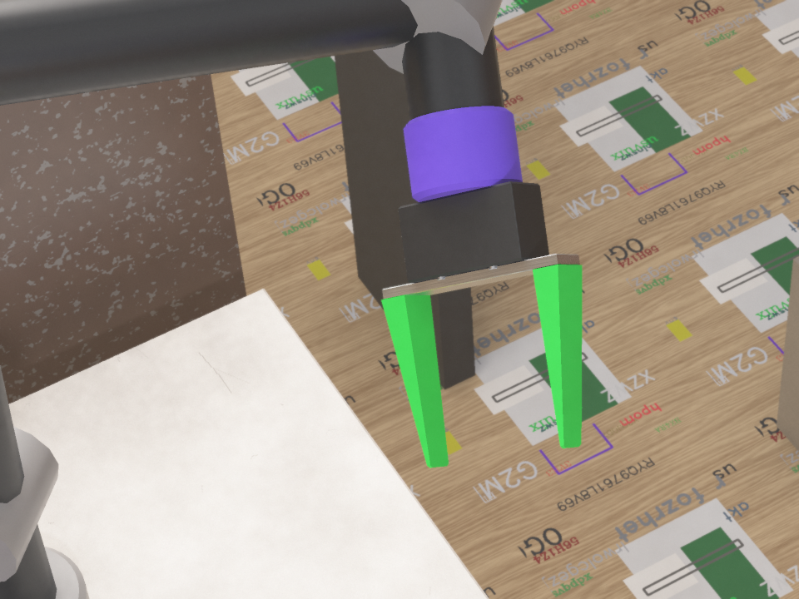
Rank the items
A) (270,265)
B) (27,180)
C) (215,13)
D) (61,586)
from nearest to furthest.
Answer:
(215,13) → (61,586) → (27,180) → (270,265)

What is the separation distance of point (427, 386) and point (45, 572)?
32.9 cm

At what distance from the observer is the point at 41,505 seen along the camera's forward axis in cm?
142.6

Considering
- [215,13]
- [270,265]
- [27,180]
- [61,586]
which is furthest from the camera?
[270,265]

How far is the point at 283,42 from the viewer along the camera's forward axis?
1220 millimetres

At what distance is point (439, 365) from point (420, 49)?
1515 mm

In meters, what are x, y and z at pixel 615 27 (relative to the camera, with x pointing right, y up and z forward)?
(0.294, 0.371, 3.187)

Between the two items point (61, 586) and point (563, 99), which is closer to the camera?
point (61, 586)

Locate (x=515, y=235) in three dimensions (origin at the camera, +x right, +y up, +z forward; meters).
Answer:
(0.061, 0.034, 1.236)

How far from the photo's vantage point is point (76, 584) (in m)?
1.509

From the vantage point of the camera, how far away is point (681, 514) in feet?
8.681

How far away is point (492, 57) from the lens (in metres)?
1.265

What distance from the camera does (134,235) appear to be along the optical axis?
1.711 metres

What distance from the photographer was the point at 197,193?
5.627ft

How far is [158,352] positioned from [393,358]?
3.785ft

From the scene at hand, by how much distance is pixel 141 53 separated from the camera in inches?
46.64

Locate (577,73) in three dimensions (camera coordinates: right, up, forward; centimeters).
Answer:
(23.7, 30.2, 313.1)

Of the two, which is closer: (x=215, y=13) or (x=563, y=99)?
(x=215, y=13)

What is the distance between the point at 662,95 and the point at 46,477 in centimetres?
179.8

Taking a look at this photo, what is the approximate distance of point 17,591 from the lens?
145.8 cm

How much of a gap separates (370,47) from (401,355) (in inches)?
6.64

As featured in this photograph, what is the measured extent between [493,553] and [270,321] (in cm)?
98.9

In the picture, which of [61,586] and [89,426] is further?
[89,426]
